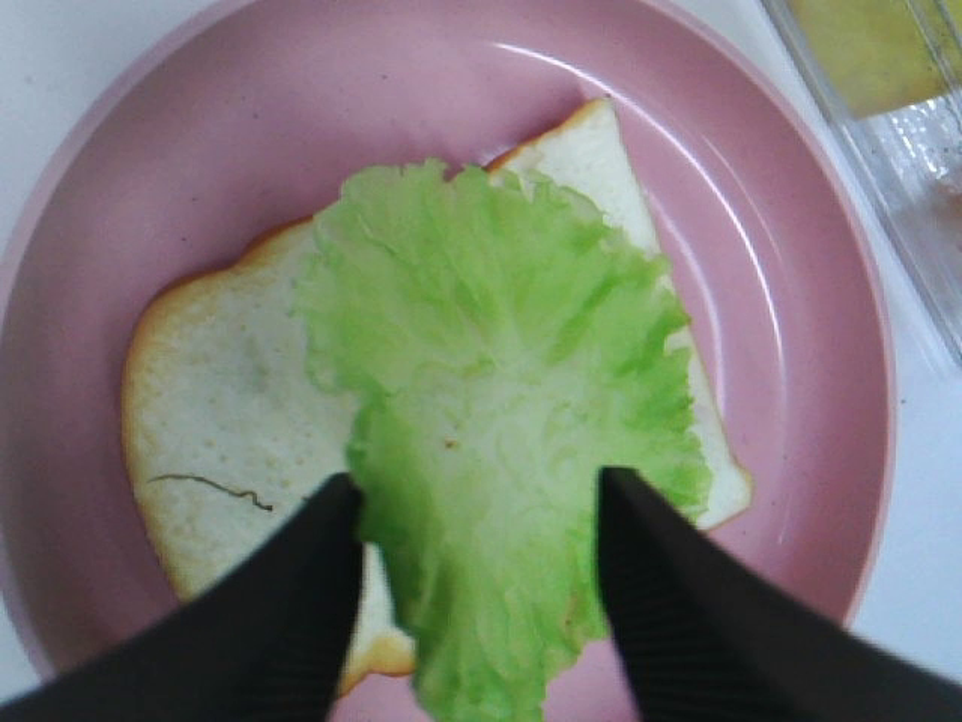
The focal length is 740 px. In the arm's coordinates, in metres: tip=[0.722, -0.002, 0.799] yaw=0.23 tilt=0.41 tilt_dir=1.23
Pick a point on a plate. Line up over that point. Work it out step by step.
Plate: pixel (235, 128)
Going straight down, the gripper lands at: (413, 449)
Gap right in the picture ~ -0.042 m
Gap up in the picture ~ 0.075 m
Picture right, in the arm's axes = (cos(yaw), sin(yaw)) = (cos(0.23), sin(0.23)) = (0.974, 0.228)
Picture up, in the arm's axes = (-sin(yaw), cos(yaw)) = (-0.228, 0.974)
Move = gap right * picture right + gap up * picture up = -0.042 * (0.974, 0.228) + 0.075 * (-0.228, 0.974) = (-0.058, 0.063) m
Goal = tip + move = (0.722, -0.002) + (-0.058, 0.063) = (0.664, 0.061) m
Distance to move = sqrt((-0.058)**2 + 0.063**2) = 0.086 m
Lined up before moving (within 0.02 m)? 0.086 >= 0.02, so no
